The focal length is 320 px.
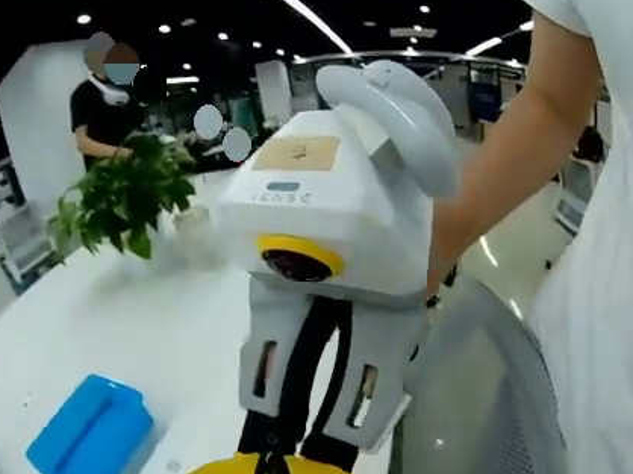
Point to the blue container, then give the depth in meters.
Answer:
[90, 436], 0.284 meters

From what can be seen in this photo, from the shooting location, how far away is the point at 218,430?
310mm

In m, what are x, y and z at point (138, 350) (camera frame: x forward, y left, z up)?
(0.450, 0.298, -0.183)

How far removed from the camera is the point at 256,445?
0.115 m

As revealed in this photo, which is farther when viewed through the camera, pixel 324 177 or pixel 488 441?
pixel 488 441

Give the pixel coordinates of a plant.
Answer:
(121, 194)

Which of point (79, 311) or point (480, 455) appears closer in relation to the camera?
point (480, 455)

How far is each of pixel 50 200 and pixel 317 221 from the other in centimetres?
365.3

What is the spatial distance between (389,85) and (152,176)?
2.114 ft

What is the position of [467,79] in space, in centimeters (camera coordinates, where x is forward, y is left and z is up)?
(466.2, -265.4, 284.5)

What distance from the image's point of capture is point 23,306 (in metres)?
0.650

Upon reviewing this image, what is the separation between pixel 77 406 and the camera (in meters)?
0.298

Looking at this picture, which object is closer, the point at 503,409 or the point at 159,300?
the point at 503,409

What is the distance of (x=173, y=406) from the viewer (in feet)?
1.125

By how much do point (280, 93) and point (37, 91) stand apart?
4411 millimetres

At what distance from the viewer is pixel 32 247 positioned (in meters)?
1.895

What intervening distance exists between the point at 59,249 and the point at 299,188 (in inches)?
28.91

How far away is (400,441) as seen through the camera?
286 millimetres

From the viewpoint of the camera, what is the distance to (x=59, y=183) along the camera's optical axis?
7.877ft
